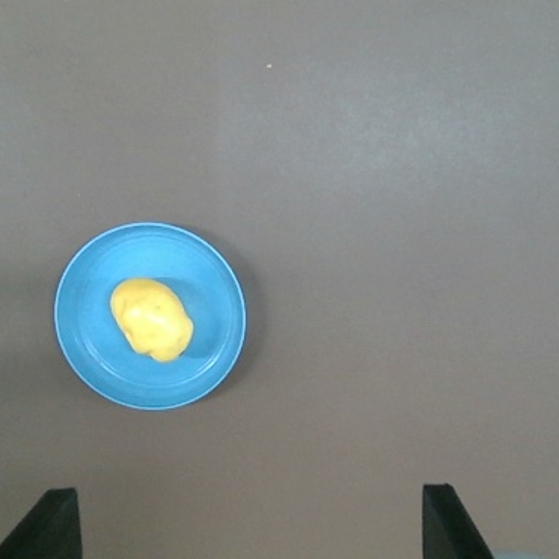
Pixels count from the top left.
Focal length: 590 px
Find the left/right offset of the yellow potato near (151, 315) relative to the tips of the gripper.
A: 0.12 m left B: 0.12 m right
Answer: A
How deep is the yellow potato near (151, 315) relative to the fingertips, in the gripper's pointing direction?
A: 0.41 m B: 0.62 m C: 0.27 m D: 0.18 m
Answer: A
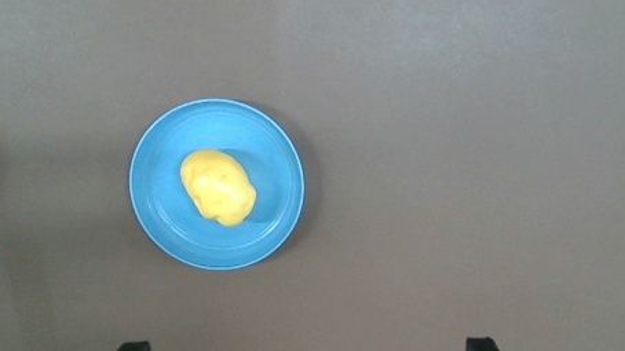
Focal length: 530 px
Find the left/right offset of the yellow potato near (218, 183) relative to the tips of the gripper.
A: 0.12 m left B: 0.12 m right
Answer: A
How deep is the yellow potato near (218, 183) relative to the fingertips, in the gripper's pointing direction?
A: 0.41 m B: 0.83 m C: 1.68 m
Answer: A
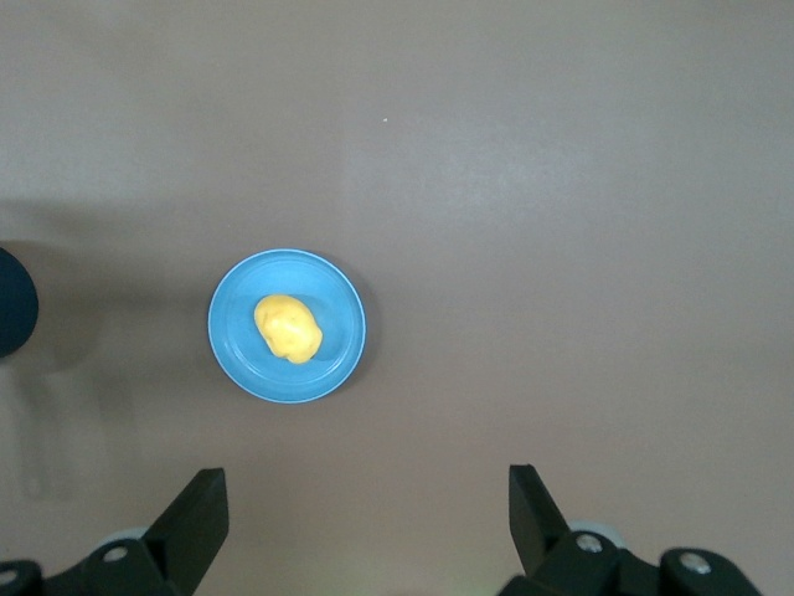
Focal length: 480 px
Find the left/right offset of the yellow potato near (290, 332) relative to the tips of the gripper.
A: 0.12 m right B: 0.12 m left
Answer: B
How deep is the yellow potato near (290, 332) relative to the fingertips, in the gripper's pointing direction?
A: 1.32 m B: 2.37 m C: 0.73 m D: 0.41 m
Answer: D
